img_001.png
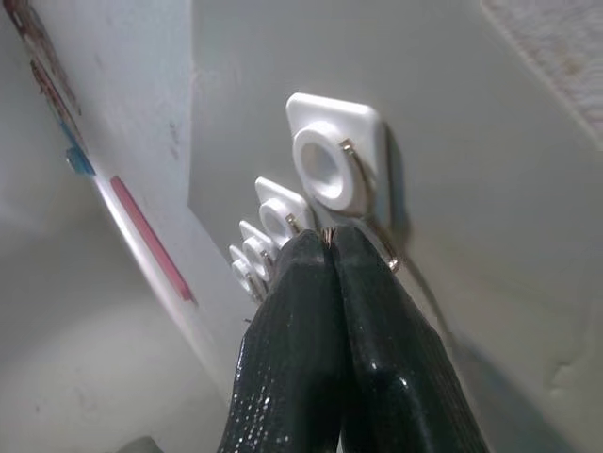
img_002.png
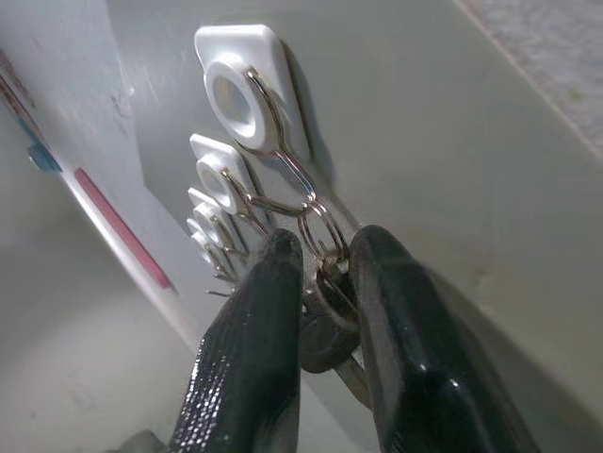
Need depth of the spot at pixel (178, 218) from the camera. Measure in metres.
0.306 m
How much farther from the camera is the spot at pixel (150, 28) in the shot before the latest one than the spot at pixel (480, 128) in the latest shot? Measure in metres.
0.144 m
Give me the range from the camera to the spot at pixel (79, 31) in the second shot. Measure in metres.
0.243 m
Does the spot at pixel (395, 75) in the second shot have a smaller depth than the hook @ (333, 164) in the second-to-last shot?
yes
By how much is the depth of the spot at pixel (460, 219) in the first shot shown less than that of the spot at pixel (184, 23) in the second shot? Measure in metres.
0.035 m
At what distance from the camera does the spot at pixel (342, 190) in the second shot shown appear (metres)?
0.109 m
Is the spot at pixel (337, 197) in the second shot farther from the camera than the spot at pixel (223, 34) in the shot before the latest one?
no
